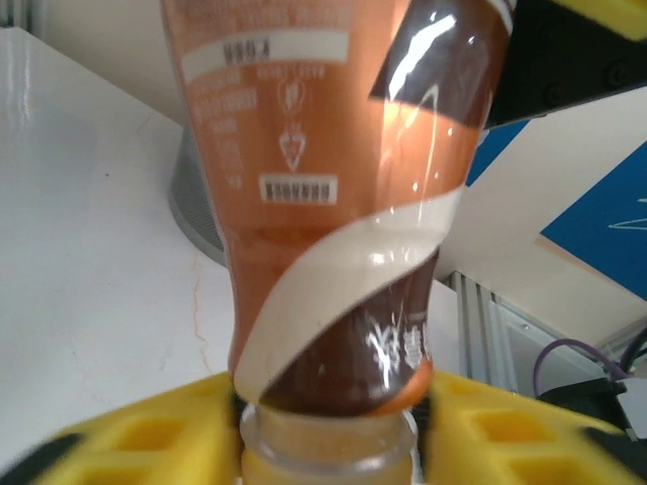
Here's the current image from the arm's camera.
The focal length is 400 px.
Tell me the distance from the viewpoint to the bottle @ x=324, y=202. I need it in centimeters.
About 6.2 cm.
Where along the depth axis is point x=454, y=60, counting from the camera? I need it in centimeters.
About 6.1 cm.
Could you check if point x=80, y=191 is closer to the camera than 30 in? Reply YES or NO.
YES.
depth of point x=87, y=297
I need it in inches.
About 12.5 in.
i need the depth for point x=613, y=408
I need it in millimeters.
About 298 mm.
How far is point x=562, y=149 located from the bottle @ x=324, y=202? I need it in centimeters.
About 53.3 cm.
